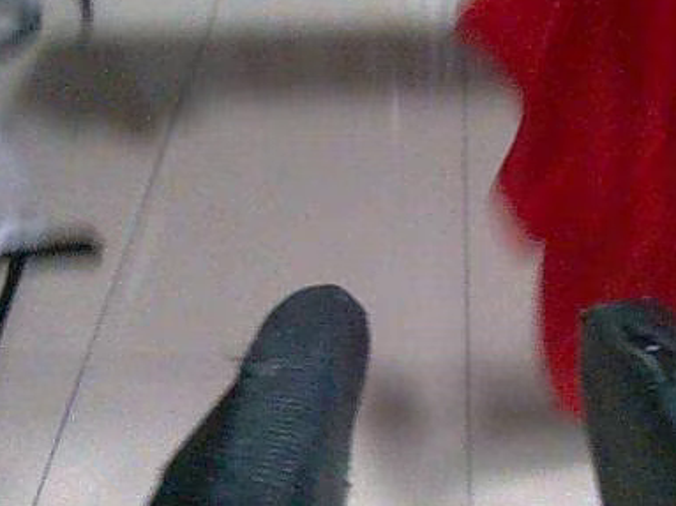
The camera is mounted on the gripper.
I want to know how far point column 595, row 327 is from the camera. 8.5 centimetres
Estimate the distance from the camera to point column 463, row 492. 89.2 centimetres
Depth to point column 9, row 207, please. 114.4 centimetres
Work out how far point column 127, row 265 is from the camera's viewpoint. 115.5 centimetres
Between point column 6, row 323 and point column 456, row 498, which is further from where the shot was taken? point column 6, row 323
From where this photo was taken, how far away is point column 480, row 367? 98.8 centimetres
